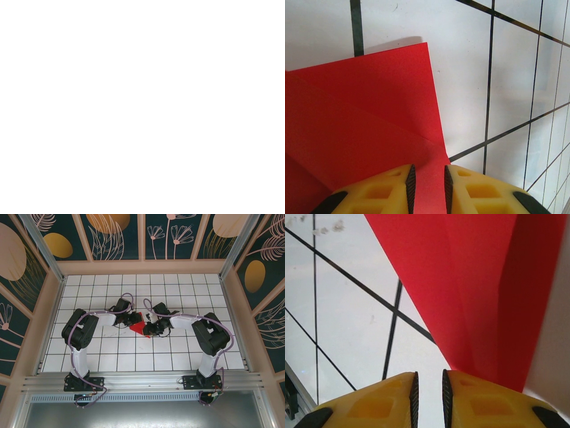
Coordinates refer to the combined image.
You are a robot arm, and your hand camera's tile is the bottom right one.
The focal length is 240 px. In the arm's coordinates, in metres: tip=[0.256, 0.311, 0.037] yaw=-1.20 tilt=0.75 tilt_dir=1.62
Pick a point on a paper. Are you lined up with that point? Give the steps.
Paper: at (473, 240)
Where the gripper would land if lowered vertically: (464, 360)
Offset right in the image ≈ 0.005 m
Offset up in the image ≈ 0.054 m
Image right, in the arm's axes = (cos(yaw), sin(yaw)) = (cos(-1.20), sin(-1.20)) = (0.362, -0.932)
Image up, in the arm's axes = (-sin(yaw), cos(yaw)) = (0.932, 0.362)
Move = offset right · image right + offset up · image up = 0.005 · (0.362, -0.932) + 0.054 · (0.932, 0.362) = (0.052, 0.015) m
Goal = tip + move = (0.256, 0.311) + (0.052, 0.015) = (0.308, 0.326) m
Distance to move = √(0.052² + 0.015²) = 0.054 m
Lined up (within 0.02 m)? 0.054 ≥ 0.02, so no
